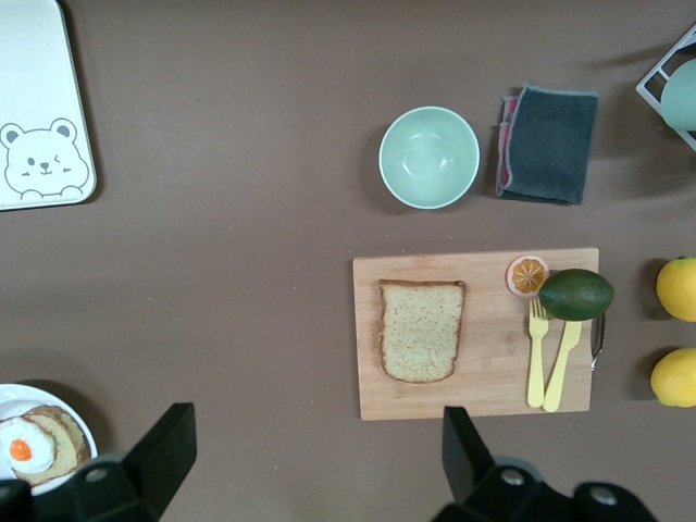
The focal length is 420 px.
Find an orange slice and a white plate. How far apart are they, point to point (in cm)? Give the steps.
Orange slice: at (527, 272), depth: about 56.0 cm
White plate: at (17, 397), depth: about 60.7 cm
Offset across the image: about 74.4 cm
Depth offset = 60.7 - 56.0 = 4.7 cm
Total distance = sqrt(offset across the image^2 + depth offset^2) = sqrt(74.4^2 + 4.7^2) = 74.5 cm
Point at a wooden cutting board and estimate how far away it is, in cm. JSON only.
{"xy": [486, 383], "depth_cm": 59.7}
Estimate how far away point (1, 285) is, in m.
0.603
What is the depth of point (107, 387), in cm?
62.6
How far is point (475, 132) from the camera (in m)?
0.546
